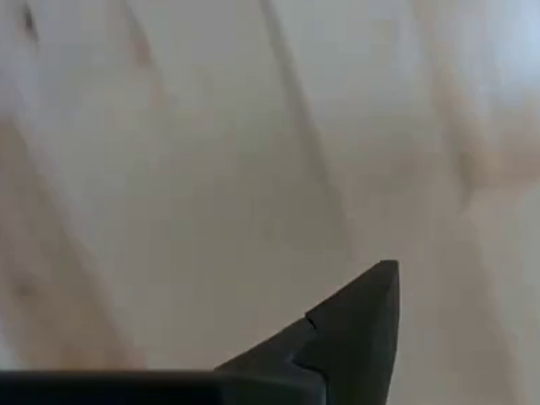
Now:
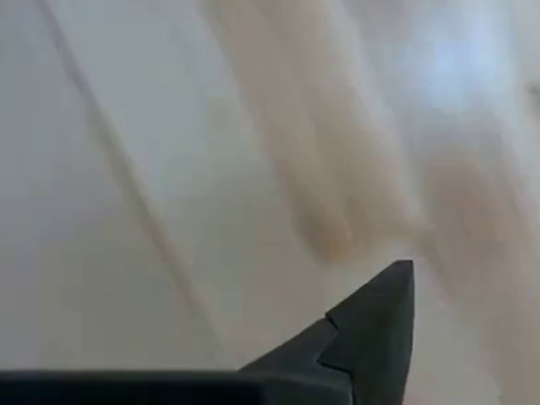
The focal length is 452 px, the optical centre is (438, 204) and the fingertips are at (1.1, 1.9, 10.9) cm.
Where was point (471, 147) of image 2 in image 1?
out of view
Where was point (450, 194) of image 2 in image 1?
out of view
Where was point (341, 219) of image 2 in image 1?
[494, 153]
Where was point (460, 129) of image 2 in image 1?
out of view
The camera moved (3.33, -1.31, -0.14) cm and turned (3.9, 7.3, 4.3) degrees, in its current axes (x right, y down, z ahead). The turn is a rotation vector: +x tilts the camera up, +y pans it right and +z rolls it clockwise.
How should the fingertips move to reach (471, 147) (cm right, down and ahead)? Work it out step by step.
Same point in image 1: out of view, so can't triangulate
Depth ≈ 16.6 cm
Right of the camera = (x - centre x) × depth / focal length = (471 - 438) × 16.6 / 452 = 1.2 cm
Down from the camera = (y - centre y) × depth / focal length = (147 - 204) × 16.6 / 452 = -2.1 cm
From the fingertips = (right, down, depth) - fingertips = (1.2, -2.1, 16.6) - (1.1, 1.9, 10.9) = (0.1, -4.0, 5.7) cm
If I closed now, would that point be between the fingertips? no
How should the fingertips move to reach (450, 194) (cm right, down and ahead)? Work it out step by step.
Same point in image 1: out of view, so can't triangulate
Depth ≈ 16.7 cm
Right of the camera = (x - centre x) × depth / focal length = (450 - 438) × 16.7 / 452 = 0.4 cm
Down from the camera = (y - centre y) × depth / focal length = (194 - 204) × 16.7 / 452 = -0.4 cm
From the fingertips = (right, down, depth) - fingertips = (0.4, -0.4, 16.7) - (1.1, 1.9, 10.9) = (-0.7, -2.3, 5.8) cm
If I closed now, would that point be between the fingertips? no
